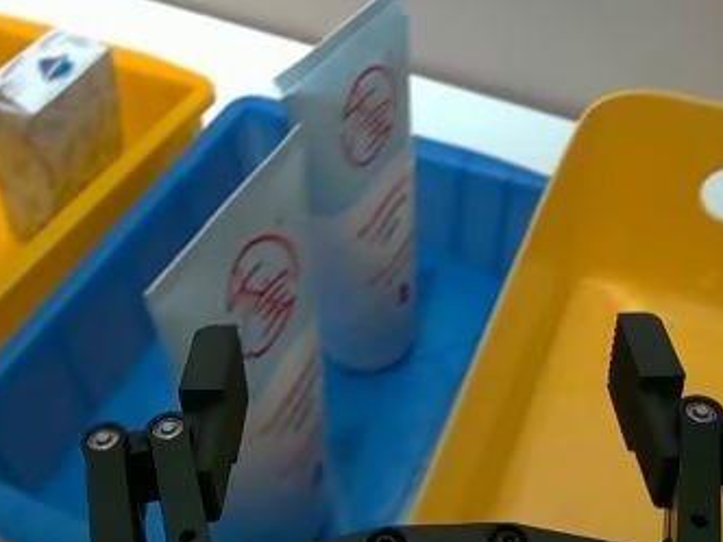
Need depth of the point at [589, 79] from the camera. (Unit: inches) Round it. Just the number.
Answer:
21
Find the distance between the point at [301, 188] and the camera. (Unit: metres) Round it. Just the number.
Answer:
0.28
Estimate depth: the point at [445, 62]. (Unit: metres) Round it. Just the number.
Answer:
0.58
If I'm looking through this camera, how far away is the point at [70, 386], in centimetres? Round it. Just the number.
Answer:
38
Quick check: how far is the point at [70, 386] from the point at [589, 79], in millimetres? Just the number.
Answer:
360
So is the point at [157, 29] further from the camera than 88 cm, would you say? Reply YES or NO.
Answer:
NO.
